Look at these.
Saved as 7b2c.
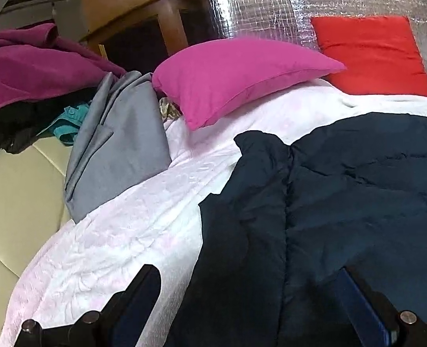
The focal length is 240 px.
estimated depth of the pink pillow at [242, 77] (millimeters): 430
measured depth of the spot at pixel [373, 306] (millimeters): 64
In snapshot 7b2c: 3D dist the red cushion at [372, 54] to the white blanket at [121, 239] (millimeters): 868
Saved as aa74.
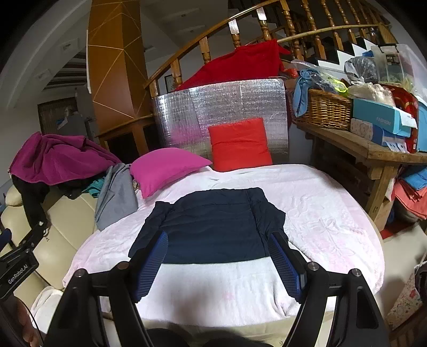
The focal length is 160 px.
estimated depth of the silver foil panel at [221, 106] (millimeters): 1101
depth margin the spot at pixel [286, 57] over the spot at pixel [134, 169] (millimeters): 130
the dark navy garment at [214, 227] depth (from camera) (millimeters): 486
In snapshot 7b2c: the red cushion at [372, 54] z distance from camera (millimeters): 605
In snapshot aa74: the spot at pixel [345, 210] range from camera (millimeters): 504
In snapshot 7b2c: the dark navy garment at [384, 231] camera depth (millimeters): 140
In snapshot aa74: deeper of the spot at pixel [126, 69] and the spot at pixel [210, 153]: spot at pixel [210, 153]
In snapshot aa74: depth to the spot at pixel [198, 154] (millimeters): 1287
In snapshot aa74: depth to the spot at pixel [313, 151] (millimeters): 1216
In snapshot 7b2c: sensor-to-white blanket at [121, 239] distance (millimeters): 347
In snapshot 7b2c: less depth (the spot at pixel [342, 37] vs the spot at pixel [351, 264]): spot at pixel [351, 264]
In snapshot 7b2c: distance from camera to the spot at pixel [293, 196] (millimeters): 221
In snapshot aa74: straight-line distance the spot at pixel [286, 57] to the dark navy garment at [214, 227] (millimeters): 1408
